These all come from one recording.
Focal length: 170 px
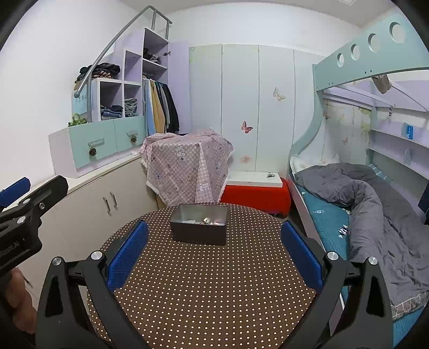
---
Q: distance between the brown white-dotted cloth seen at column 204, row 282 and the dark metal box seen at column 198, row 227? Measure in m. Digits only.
0.135
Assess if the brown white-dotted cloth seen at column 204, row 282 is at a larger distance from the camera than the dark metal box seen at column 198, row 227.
no
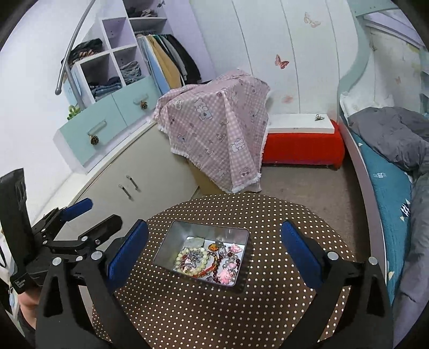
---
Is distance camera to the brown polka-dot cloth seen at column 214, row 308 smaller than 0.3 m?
yes
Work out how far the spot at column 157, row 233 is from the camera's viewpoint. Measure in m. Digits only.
0.363
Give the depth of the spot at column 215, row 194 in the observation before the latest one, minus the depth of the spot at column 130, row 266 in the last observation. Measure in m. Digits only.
1.435
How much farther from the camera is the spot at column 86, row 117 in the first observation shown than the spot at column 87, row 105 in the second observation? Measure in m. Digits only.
0.144
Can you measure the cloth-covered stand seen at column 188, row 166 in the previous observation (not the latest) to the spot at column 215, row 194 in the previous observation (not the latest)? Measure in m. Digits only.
0.471
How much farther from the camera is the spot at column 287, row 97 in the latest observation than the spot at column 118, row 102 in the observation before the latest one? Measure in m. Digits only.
0.253
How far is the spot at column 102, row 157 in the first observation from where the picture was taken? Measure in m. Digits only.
0.881
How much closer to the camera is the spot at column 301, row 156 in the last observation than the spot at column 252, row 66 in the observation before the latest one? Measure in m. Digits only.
0.216
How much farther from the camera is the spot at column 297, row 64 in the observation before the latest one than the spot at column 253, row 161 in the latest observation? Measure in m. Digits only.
0.297
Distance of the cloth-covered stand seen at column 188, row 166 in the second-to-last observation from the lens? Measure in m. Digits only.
1.157
